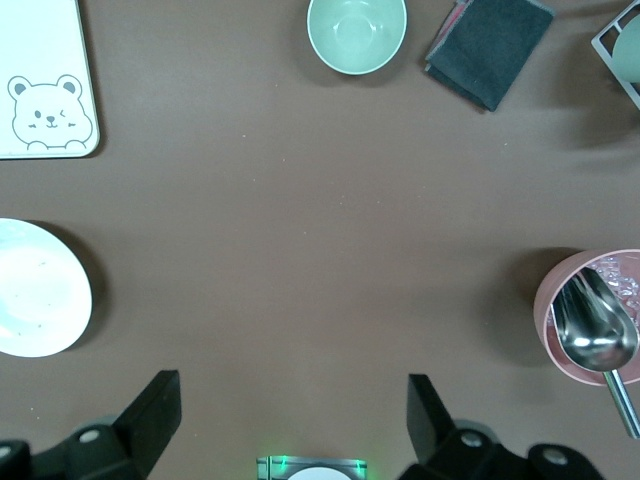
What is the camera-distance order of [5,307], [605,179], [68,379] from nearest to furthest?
1. [605,179]
2. [5,307]
3. [68,379]

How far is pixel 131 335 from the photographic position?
63.7 centimetres

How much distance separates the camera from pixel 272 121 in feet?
1.801

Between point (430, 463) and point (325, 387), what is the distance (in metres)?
0.591

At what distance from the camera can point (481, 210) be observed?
0.574 m

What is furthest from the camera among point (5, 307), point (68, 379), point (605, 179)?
point (68, 379)

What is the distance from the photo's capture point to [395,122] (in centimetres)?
54.6

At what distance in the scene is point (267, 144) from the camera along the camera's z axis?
557mm

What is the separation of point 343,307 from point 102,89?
47.6 centimetres

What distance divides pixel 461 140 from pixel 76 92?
0.550 meters

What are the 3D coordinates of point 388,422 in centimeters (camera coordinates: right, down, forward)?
(11.4, 31.3, 66.7)

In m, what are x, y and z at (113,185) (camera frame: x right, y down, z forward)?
(-0.313, -0.084, 0.576)

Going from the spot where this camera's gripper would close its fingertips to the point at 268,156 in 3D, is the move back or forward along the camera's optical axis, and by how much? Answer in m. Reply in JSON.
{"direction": "forward", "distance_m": 0.397}

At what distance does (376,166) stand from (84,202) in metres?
0.443

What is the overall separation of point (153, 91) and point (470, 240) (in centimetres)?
51.0

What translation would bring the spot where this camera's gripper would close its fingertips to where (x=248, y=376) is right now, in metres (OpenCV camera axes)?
(-0.114, 0.167, 0.487)

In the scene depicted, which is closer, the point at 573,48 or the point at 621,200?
the point at 573,48

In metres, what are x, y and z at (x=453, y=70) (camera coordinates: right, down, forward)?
(0.175, -0.228, 0.513)

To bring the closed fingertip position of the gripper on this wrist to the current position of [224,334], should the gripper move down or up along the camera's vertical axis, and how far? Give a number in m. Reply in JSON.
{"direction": "down", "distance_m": 0.092}

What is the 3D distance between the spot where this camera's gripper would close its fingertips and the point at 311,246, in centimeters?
43.2

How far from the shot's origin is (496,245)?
58.6 cm

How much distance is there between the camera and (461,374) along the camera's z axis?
25.22 inches

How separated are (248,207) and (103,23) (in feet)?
1.033

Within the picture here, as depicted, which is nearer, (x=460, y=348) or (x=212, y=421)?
(x=460, y=348)

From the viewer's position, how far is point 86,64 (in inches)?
20.91

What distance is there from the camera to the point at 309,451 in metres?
0.685
